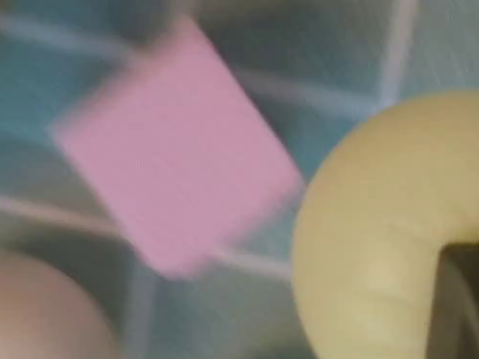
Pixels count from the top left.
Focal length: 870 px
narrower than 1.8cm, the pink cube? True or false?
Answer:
false
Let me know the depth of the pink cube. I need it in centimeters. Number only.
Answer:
17.2
